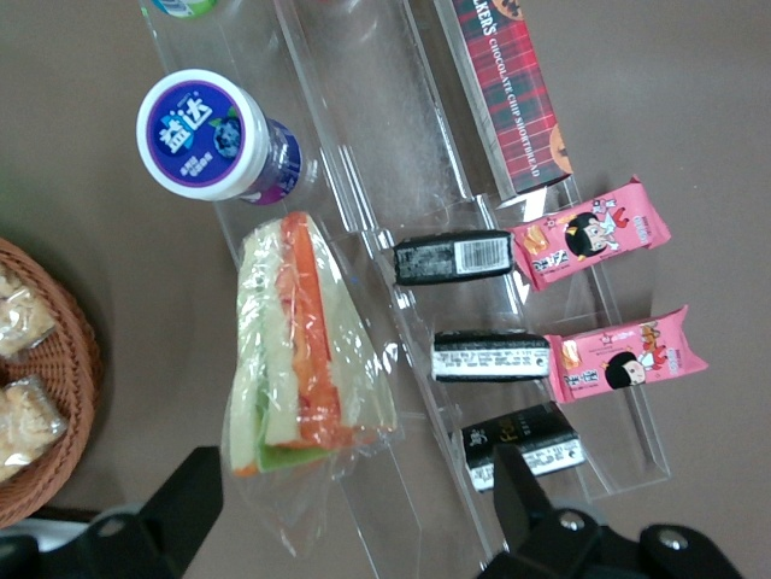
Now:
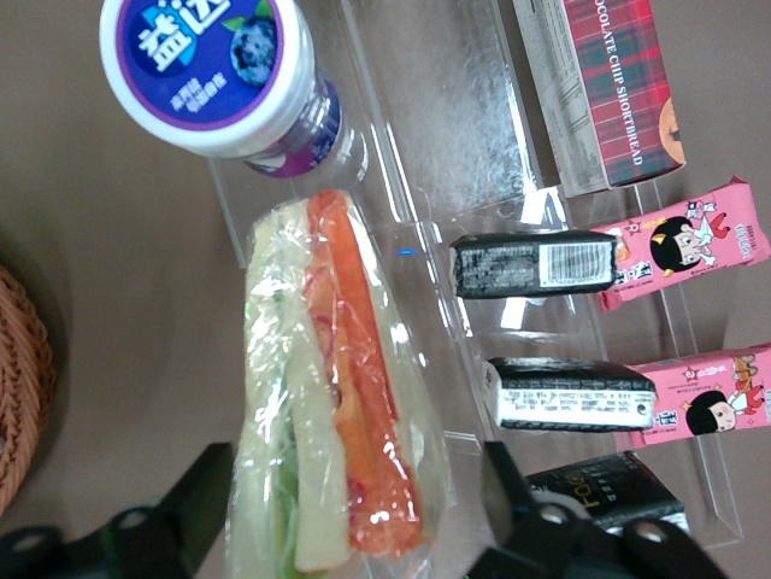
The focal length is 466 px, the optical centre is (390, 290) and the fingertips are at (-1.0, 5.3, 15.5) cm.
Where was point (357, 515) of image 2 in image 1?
[304, 415]
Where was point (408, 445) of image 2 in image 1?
[341, 378]
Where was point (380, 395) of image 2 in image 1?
[320, 346]
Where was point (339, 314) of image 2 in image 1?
[297, 297]
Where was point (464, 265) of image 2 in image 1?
[400, 261]
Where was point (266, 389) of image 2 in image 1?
[250, 347]
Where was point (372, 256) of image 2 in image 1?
[325, 257]
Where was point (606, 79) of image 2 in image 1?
[506, 112]
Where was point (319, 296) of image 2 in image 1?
[285, 286]
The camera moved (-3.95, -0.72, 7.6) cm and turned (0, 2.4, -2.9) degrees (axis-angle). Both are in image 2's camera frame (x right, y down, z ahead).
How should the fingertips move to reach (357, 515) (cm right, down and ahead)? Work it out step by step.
Match in image 1: (304, 415)
Lens distortion: small
Without the rotation = (304, 415) rotated by (0, -2.4, 2.9) degrees = (277, 411)
Parallax in y = 411 - 515 = -104 px
Pixels from centre = 411 - 290 = 121 px
Depth = (focal length * move down - pixels from centre * move ahead) / parallax = (466 * (-0.72) - 121 * 7.6) / (-104) = (-335.52 - 919.6) / (-104) = -1255.12 / (-104) = 12.1 cm
Right of the camera = (x - centre x) * depth / focal length = (357 - 390) * 12.1 / 466 = -0.9 cm
Down from the camera = (y - centre y) * depth / focal length = (515 - 290) * 12.1 / 466 = 5.8 cm
From the fingertips = (right, down, depth) - fingertips = (-0.9, 5.8, 12.1) - (-1.0, 5.3, 15.5) = (0.1, 0.5, -3.4) cm
Would closing now pinch that exact spot? maybe
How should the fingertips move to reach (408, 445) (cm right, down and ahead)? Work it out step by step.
Match in image 1: (341, 378)
Lens distortion: small
Without the rotation = (341, 378) rotated by (0, -2.4, 2.9) degrees = (317, 375)
Parallax in x = 317 - 408 = -91 px
Pixels from centre = 317 - 390 = -73 px
Depth = (focal length * move right - pixels from centre * move ahead) / parallax = (466 * (-3.95) - (-73) * 7.6) / (-91) = (-1840.7 - (-554.8)) / (-91) = -1285.9 / (-91) = 14.1 cm
Right of the camera = (x - centre x) * depth / focal length = (408 - 390) * 14.1 / 466 = 0.5 cm
Down from the camera = (y - centre y) * depth / focal length = (445 - 290) * 14.1 / 466 = 4.7 cm
From the fingertips = (right, down, depth) - fingertips = (0.5, 4.7, 14.1) - (-1.0, 5.3, 15.5) = (1.5, -0.6, -1.4) cm
Would closing now pinch that exact spot? yes
